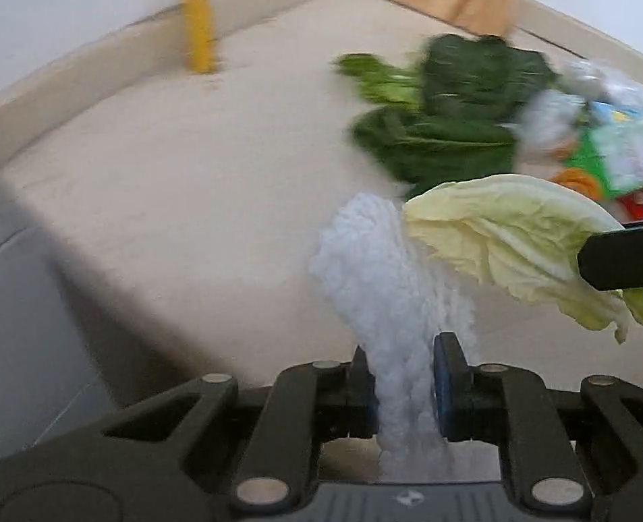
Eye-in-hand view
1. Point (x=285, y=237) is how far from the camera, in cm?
I'd say 27.8 cm.
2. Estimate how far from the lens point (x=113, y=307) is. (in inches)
About 10.3 in.
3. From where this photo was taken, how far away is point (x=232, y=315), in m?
Around 0.241 m.
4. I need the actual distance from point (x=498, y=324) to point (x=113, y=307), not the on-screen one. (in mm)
Roughly 211 mm.
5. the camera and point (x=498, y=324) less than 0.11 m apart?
No.
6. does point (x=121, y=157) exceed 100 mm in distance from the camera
Yes.
